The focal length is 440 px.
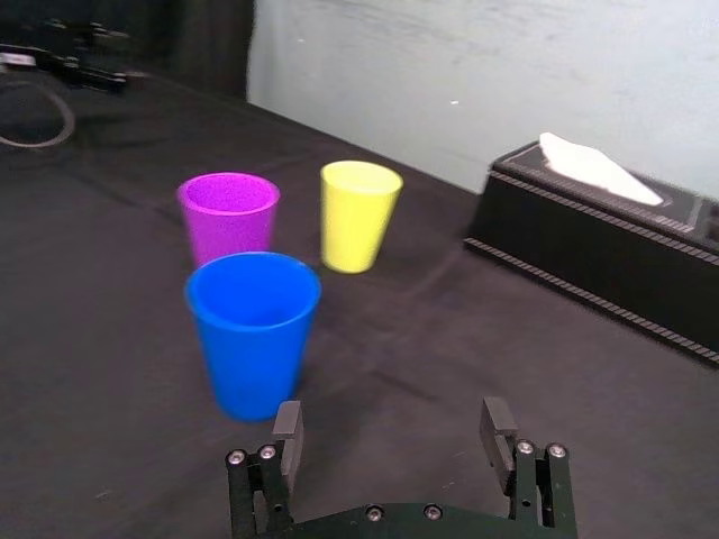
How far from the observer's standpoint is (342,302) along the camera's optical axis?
0.357 meters

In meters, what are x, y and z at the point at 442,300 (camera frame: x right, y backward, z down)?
(0.067, -0.380, 0.020)

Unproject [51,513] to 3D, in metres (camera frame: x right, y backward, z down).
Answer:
(-0.142, -0.199, 0.108)

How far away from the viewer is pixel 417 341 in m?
0.333

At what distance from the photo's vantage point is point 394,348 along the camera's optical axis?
323 mm

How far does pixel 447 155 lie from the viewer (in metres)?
0.869

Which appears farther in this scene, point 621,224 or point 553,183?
point 553,183

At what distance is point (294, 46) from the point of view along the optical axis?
3.256 ft

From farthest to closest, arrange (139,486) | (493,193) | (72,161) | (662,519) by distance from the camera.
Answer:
(72,161), (493,193), (662,519), (139,486)

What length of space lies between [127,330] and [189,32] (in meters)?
0.891

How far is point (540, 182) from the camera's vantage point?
0.385 m

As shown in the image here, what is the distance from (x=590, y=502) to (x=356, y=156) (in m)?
0.502

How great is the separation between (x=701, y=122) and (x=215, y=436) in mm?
733

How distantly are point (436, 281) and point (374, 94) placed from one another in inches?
25.23

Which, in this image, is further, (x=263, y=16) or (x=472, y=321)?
(x=263, y=16)

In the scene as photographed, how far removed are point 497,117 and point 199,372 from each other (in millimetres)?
700

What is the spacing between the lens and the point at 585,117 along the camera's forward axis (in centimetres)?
69.9

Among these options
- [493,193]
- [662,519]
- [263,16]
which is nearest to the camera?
[662,519]

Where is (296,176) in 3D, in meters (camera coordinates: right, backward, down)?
(-0.083, -0.543, -0.122)

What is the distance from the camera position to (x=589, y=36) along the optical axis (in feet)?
2.152

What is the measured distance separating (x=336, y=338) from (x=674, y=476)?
0.231 metres

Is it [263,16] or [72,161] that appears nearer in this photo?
[72,161]

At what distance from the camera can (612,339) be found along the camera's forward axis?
372 millimetres
